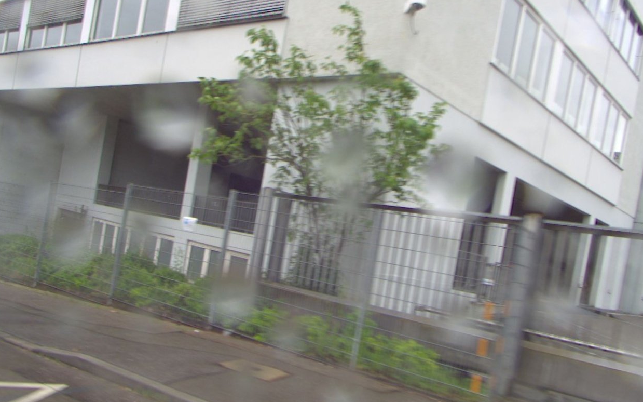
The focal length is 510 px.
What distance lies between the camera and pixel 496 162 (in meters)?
13.2

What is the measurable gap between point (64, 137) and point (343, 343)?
839 inches

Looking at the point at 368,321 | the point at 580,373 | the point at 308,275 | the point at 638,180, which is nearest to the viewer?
the point at 580,373

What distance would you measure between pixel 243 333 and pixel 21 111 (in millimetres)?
20080

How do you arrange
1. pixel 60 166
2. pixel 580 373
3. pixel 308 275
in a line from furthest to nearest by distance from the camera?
pixel 60 166, pixel 308 275, pixel 580 373

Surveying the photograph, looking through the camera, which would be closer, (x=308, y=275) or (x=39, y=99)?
(x=308, y=275)

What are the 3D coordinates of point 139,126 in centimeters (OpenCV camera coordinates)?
(-776, -299, 2198)

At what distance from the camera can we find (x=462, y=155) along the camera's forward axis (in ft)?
39.4

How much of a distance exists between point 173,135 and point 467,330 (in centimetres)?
1847

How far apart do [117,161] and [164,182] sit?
2.33m

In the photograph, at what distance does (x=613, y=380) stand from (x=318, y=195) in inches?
221

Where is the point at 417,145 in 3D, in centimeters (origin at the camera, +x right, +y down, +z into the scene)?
(144, -80, 790)

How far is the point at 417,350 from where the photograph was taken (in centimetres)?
662

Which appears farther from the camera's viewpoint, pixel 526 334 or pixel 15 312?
pixel 15 312

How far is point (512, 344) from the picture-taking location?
247 inches

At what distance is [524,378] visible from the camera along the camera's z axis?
250 inches

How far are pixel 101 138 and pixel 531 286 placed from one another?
18726 millimetres

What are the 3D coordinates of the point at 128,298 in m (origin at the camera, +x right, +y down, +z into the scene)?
(-3.48, 1.70, 9.03)

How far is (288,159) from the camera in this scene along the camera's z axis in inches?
380

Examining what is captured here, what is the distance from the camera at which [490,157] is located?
13.0 metres

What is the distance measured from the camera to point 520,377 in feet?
21.0

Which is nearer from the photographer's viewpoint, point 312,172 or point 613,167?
point 312,172

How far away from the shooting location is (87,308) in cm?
883
